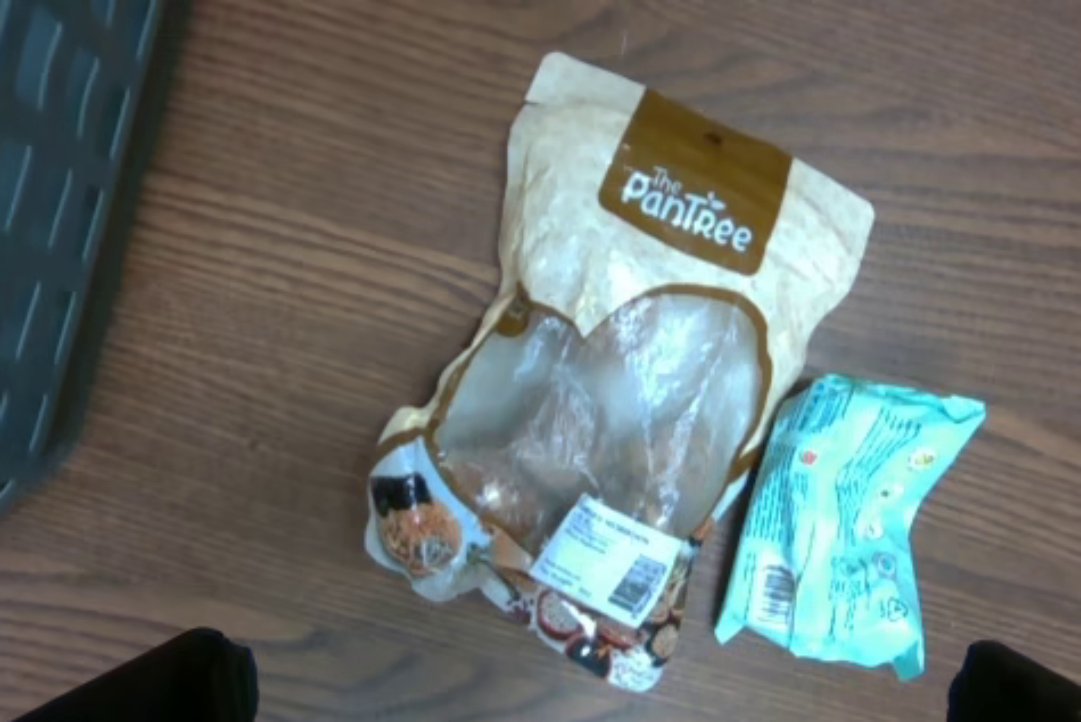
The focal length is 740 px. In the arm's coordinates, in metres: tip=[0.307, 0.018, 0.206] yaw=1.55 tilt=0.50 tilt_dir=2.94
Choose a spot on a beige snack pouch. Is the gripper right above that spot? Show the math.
Beige snack pouch: at (560, 474)
Going straight down, the gripper lands at: (547, 519)
Error right in the picture ≈ 0.005 m
Error up in the picture ≈ 0.017 m
Picture right, in the arm's axes = (cos(yaw), sin(yaw)) = (cos(1.55), sin(1.55)) = (0.021, 1.000)
Picture up, in the arm's axes = (-sin(yaw), cos(yaw)) = (-1.000, 0.021)
Move = error right * picture right + error up * picture up = 0.005 * (0.021, 1.000) + 0.017 * (-1.000, 0.021) = (-0.017, 0.005) m
New position = tip + move = (0.307, 0.018) + (-0.017, 0.005) = (0.290, 0.023) m
Distance to move = sqrt((-0.017)^2 + 0.005^2) = 0.018 m
Lined up (within 0.02 m)? 0.018 < 0.02, so yes
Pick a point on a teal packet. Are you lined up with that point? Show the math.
Teal packet: at (870, 440)
Going straight down, the gripper lands at: (547, 519)
Error right in the picture ≈ 0.124 m
Error up in the picture ≈ 0.031 m
Picture right, in the arm's axes = (cos(yaw), sin(yaw)) = (cos(1.55), sin(1.55)) = (0.021, 1.000)
Picture up, in the arm's axes = (-sin(yaw), cos(yaw)) = (-1.000, 0.021)
Move = error right * picture right + error up * picture up = 0.124 * (0.021, 1.000) + 0.031 * (-1.000, 0.021) = (-0.028, 0.125) m
New position = tip + move = (0.307, 0.018) + (-0.028, 0.125) = (0.279, 0.143) m
Distance to move = sqrt((-0.028)^2 + 0.125^2) = 0.128 m
Lined up (within 0.02 m)? 0.128 >= 0.02, so no
